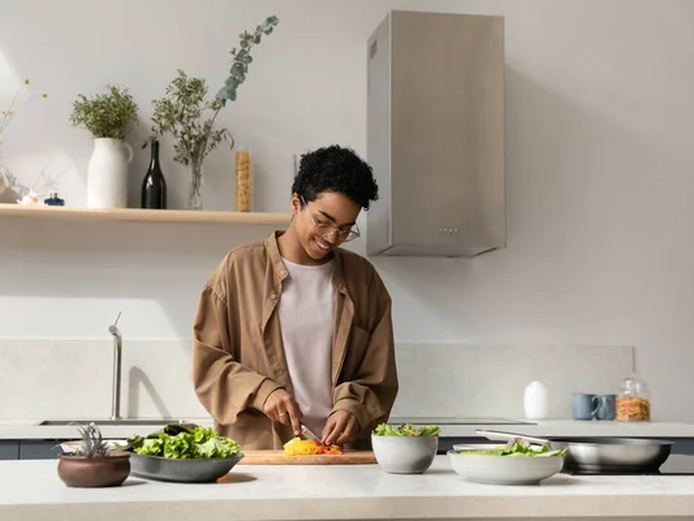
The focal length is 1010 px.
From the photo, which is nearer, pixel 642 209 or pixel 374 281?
pixel 374 281

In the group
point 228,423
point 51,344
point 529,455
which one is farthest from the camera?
point 51,344

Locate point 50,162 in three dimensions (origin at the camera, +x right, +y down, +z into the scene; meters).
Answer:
(-1.15, -0.38, 3.93)

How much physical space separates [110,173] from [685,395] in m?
2.55

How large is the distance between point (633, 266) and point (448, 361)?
3.02 feet

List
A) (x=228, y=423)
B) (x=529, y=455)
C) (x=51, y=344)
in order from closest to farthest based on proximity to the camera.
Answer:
(x=529, y=455) → (x=228, y=423) → (x=51, y=344)

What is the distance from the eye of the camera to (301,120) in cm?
411

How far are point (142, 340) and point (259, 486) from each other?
7.32 ft

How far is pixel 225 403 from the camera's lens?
2.71 m

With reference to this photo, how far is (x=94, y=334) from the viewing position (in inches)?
154

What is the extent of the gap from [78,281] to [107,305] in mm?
142

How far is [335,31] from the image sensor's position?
4180mm

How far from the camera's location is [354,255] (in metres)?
3.07

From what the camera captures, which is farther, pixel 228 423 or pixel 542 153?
pixel 542 153

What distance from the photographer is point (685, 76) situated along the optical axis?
4435 mm

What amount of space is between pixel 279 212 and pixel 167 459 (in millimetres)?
2319

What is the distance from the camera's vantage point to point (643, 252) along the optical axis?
14.2ft

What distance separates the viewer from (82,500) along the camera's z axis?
1551mm

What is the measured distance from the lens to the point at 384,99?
386 cm

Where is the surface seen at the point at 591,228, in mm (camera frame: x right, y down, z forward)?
(1039, -135, 4305)

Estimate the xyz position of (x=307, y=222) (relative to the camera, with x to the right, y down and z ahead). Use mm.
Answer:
(-107, -105, 2777)

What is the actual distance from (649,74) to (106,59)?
2.30 meters
